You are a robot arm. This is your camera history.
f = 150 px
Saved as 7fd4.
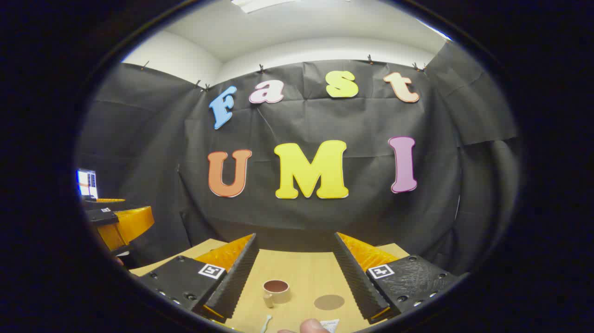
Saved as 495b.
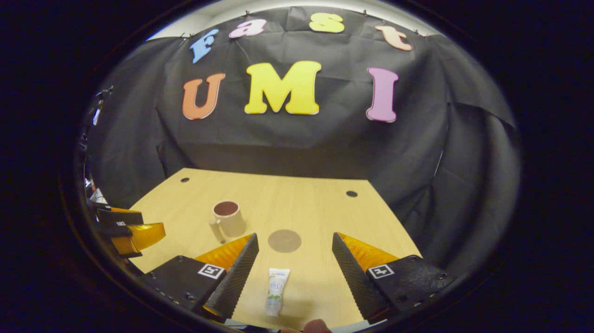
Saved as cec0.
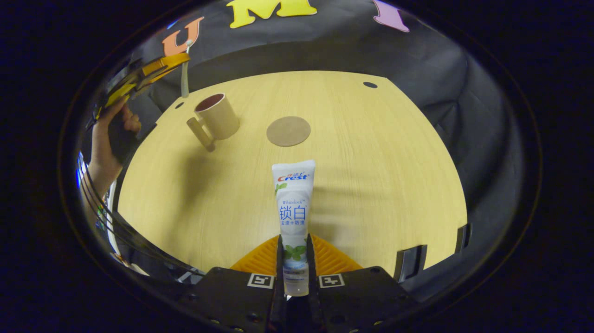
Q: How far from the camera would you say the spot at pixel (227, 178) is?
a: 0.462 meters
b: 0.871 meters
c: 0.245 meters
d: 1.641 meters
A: c
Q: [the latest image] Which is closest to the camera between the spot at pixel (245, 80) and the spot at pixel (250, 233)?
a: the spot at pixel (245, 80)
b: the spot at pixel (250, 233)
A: b
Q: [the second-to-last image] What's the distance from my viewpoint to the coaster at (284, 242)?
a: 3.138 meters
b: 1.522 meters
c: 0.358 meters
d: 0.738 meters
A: c
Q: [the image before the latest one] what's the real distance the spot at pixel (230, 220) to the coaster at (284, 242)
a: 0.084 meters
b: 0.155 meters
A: b
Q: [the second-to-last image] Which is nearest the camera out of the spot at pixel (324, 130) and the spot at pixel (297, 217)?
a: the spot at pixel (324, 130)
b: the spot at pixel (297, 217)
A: b
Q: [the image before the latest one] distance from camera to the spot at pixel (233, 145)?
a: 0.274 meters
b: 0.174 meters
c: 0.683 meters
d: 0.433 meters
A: c
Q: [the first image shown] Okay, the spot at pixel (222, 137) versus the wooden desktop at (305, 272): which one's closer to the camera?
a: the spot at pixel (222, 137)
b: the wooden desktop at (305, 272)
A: b
